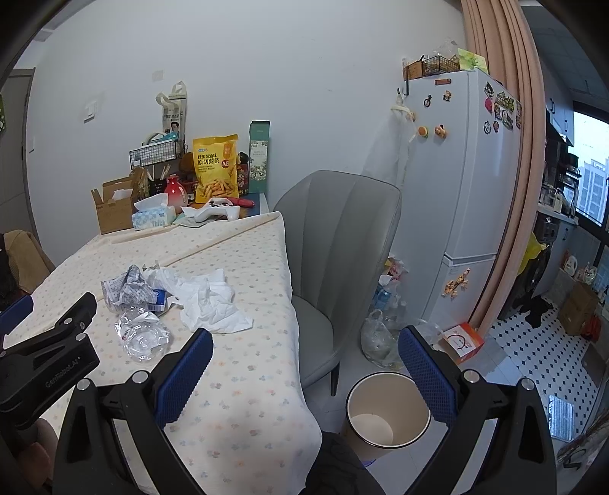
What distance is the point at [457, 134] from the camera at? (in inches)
28.2
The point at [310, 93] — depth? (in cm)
95.4
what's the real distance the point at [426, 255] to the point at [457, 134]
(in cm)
60.3
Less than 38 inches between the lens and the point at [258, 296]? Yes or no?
yes
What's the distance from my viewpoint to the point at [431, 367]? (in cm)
7.4
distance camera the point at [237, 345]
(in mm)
292
